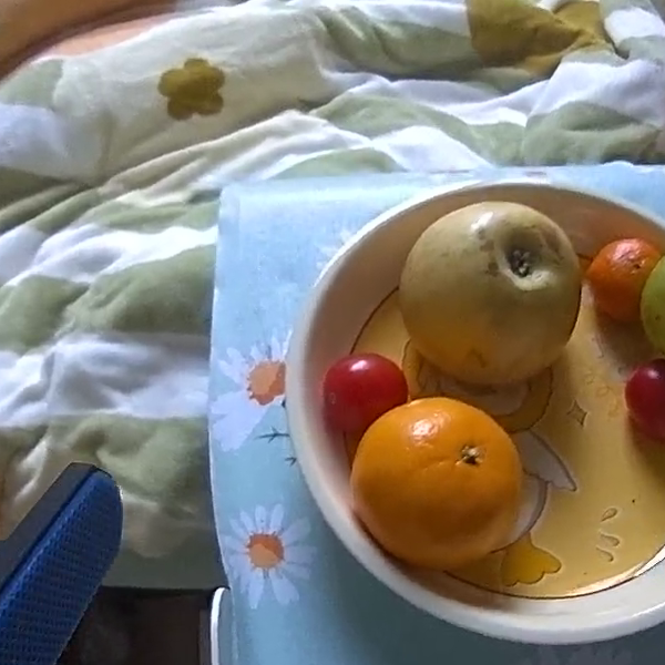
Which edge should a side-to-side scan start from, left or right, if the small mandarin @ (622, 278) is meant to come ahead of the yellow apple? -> Right
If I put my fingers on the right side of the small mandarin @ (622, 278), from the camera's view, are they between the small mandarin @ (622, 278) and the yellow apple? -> No
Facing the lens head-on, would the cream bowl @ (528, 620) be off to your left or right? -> Left
